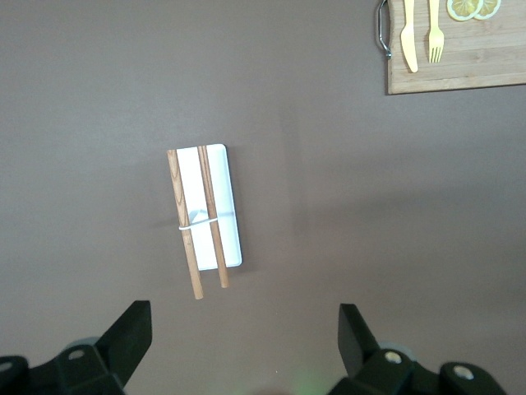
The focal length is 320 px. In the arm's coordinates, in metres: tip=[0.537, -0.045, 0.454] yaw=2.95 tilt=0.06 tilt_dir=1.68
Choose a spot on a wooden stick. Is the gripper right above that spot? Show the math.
Wooden stick: pixel (173, 154)
Spot straight below the gripper: (256, 198)
Gap right in the image ~ -0.119 m
Gap up in the image ~ 0.089 m
Image right, in the arm's axes = (cos(yaw), sin(yaw)) = (cos(2.95), sin(2.95)) = (-0.982, 0.190)
Image up, in the arm's axes = (-sin(yaw), cos(yaw)) = (-0.190, -0.982)
Move = gap right * image right + gap up * image up = -0.119 * (-0.982, 0.190) + 0.089 * (-0.190, -0.982) = (0.100, -0.110) m
Goal = tip + move = (0.537, -0.045) + (0.100, -0.110) = (0.637, -0.155) m
Distance to move = sqrt(0.100**2 + (-0.110)**2) = 0.149 m
Lined up (within 0.02 m)? 0.149 >= 0.02, so no
